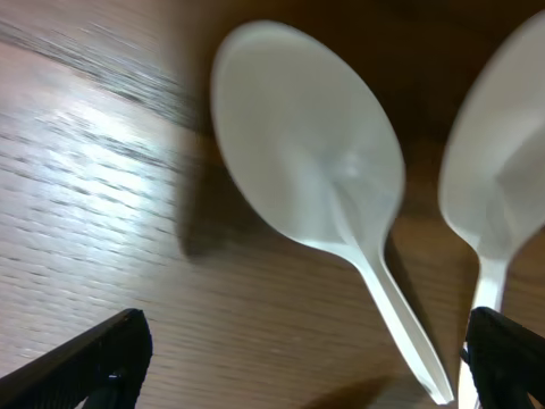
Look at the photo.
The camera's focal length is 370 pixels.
Query: To centre the white handle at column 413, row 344 in view, should the wrist camera pan left or right?
Result: right
Query: Would a sideways shift to the camera's right take the gripper toward or away from the white handle?
Result: toward
